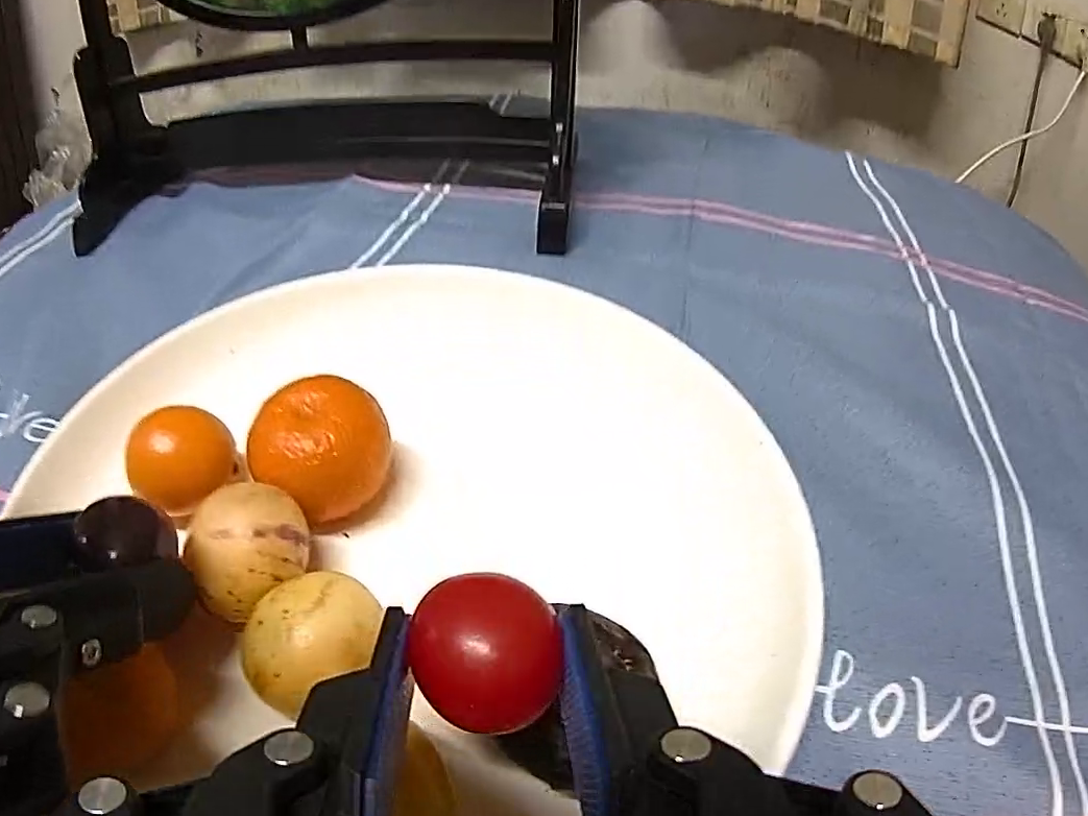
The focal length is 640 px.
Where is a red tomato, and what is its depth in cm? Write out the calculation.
Position in the image: (483, 646)
Opposite edges: (479, 573), (489, 733)
Size in the image = √((489 - 479)² + (733 - 573)²) = 160 px
Real size ≈ 2.8 cm
Depth = focal length × real size / size in the image = 640 × 2.8 / 160 = 11.2 cm
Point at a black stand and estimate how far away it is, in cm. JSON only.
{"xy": [135, 156], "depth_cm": 39.9}
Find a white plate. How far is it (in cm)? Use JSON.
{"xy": [570, 453], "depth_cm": 21.6}
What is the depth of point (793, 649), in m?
0.140
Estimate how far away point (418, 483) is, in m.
0.213
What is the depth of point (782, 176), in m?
0.380
